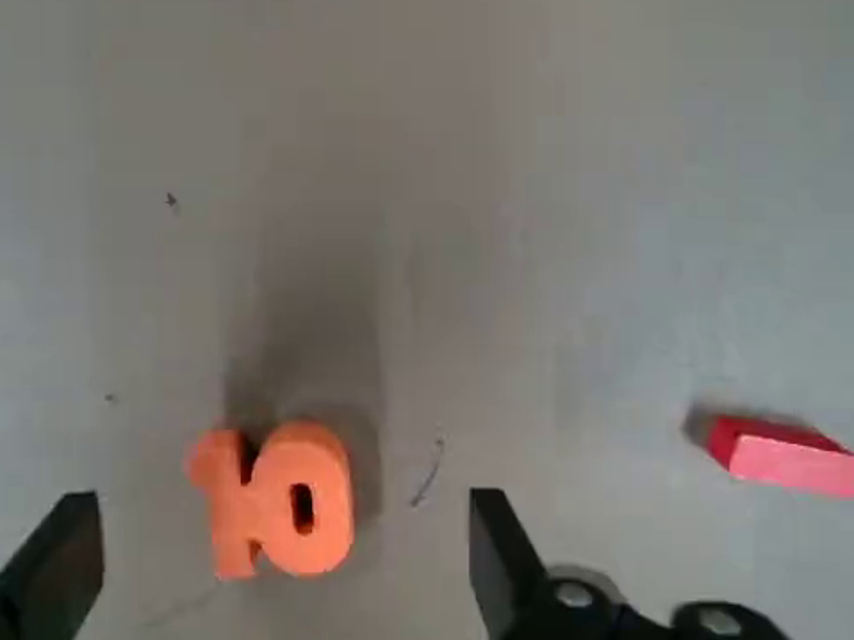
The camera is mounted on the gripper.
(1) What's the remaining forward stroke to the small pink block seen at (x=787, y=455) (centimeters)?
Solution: approx. 1.4 centimeters
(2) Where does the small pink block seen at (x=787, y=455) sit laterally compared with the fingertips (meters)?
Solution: right: 0.121 meters
